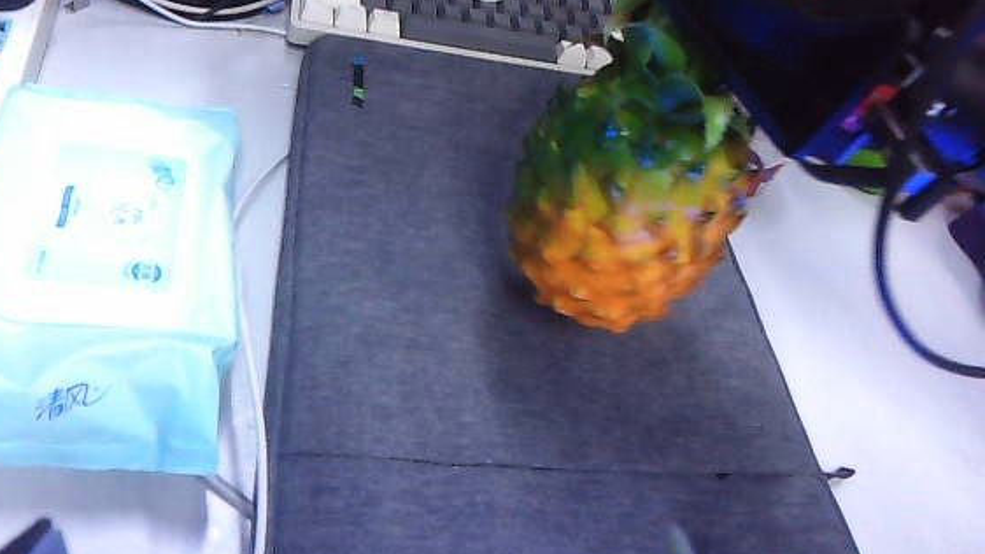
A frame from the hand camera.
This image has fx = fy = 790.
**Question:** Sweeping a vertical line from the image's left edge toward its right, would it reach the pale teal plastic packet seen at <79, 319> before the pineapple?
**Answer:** yes

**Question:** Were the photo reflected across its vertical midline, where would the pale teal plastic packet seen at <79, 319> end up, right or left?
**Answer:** right

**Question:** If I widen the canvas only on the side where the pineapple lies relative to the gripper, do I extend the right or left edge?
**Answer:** right

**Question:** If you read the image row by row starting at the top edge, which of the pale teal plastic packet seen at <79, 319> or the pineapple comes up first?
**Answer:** the pineapple

